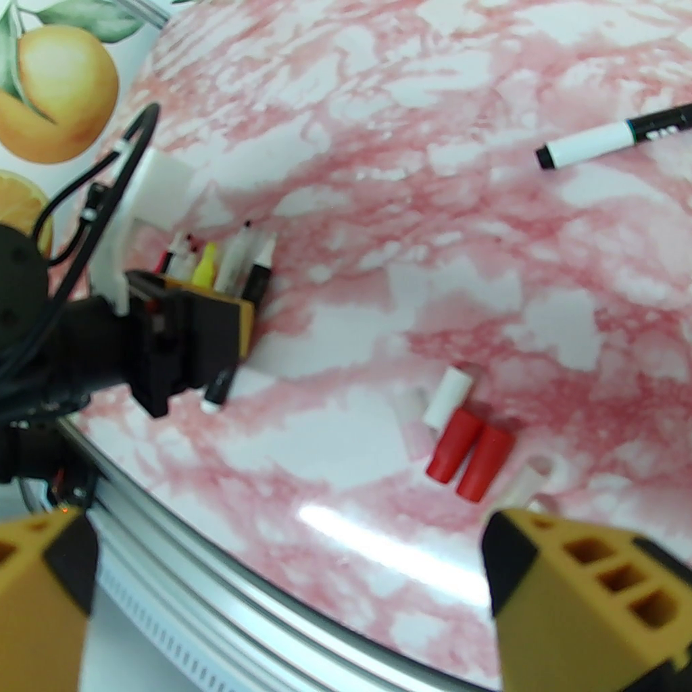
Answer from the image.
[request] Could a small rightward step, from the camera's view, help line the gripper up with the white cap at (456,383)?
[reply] yes
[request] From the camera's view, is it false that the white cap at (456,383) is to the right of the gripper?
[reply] no
